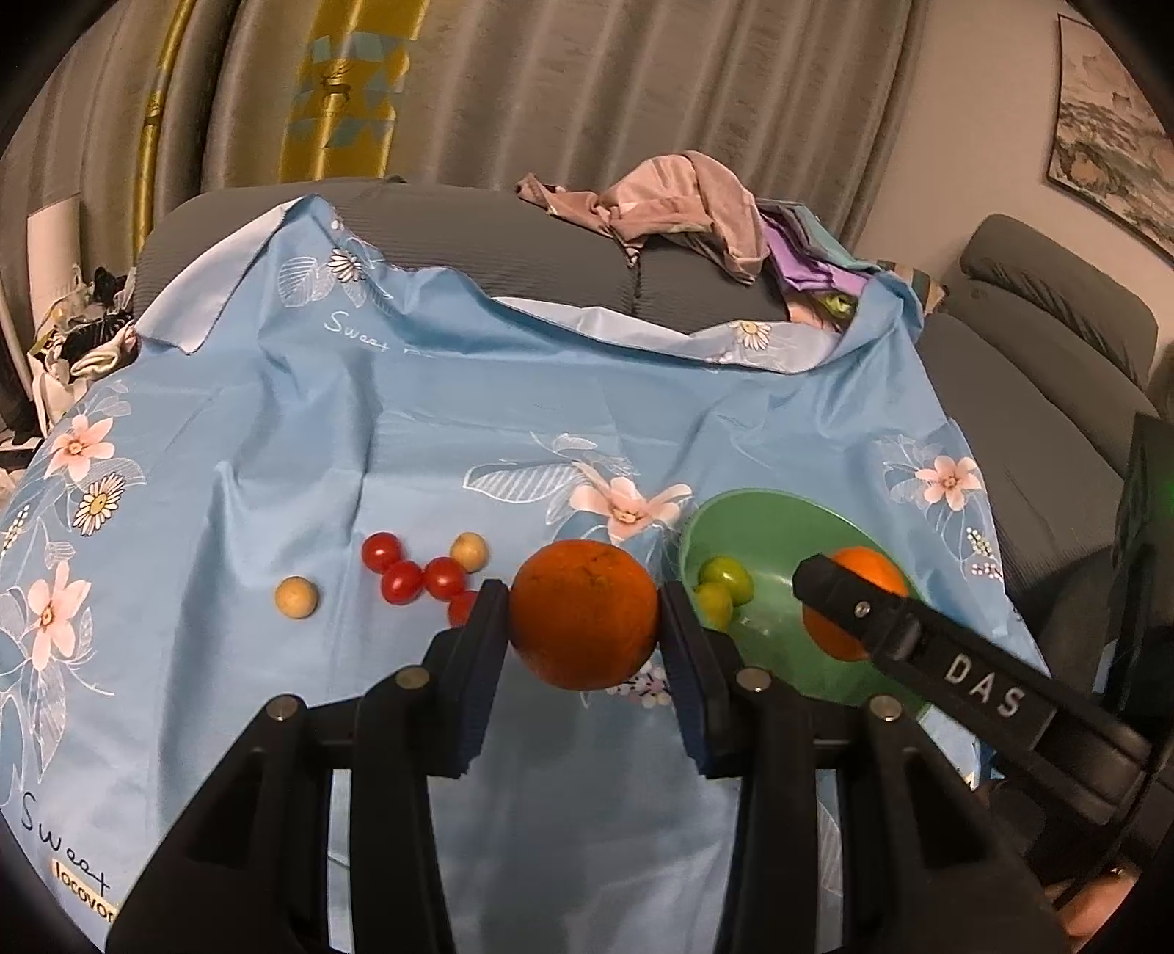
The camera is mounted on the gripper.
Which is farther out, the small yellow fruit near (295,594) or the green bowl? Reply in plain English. The green bowl, I'd say.
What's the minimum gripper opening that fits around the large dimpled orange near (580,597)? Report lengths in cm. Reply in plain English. Approximately 3.6 centimeters.
